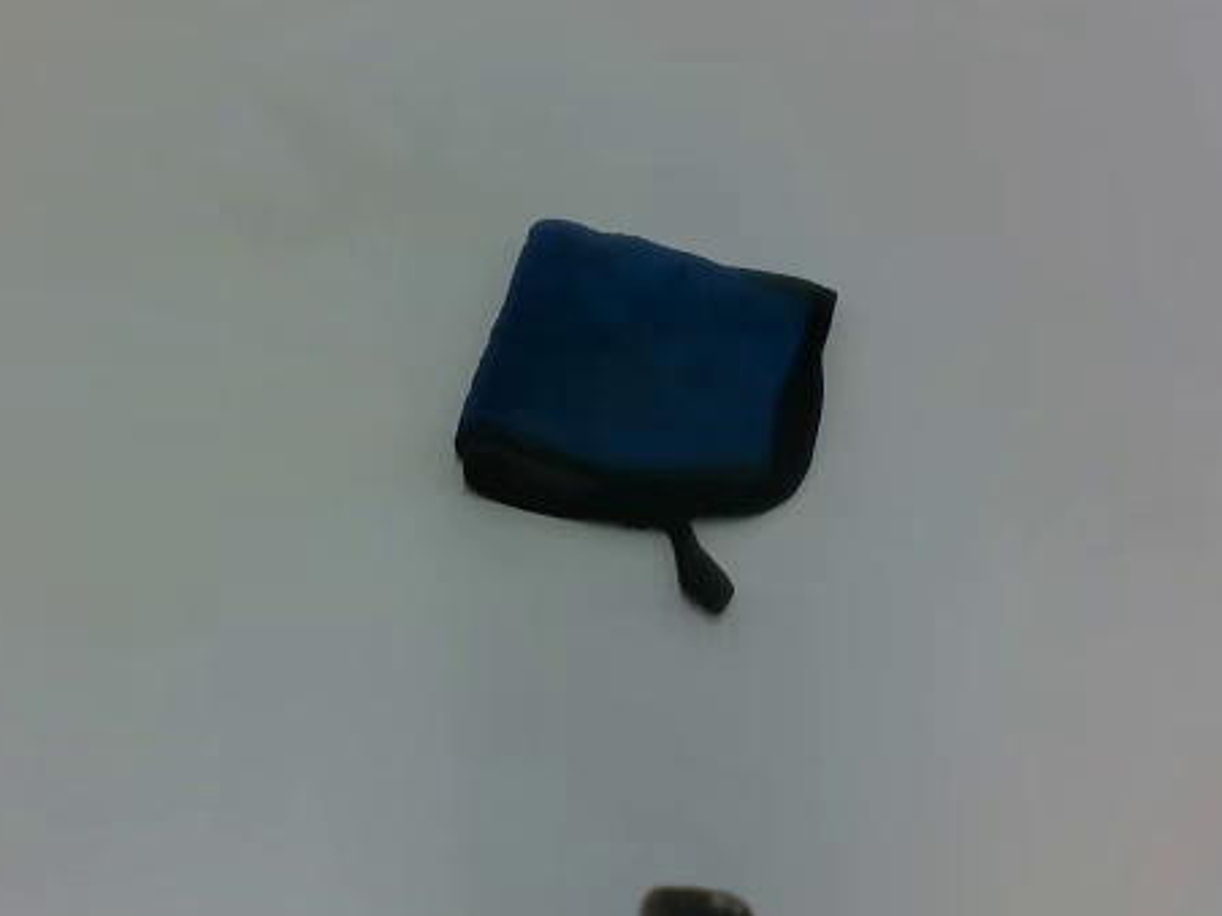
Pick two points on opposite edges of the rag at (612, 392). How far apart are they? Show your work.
Real span: about 11.7 cm
Edge pixels: (487, 346), (809, 466)
Apparent span = sqrt((809 - 487)^2 + (466 - 346)^2) = 344 px
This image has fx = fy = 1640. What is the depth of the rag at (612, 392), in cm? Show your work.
Depth = focal length * real span / apparent span = 1640 * 11.7 / 344 = 55.8 cm
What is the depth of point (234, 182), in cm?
63.8
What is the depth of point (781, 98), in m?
0.661
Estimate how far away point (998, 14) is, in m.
0.686
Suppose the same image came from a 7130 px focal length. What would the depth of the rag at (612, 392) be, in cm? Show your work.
Depth = focal length * real span / apparent span = 7130 * 11.7 / 344 = 242.5 cm
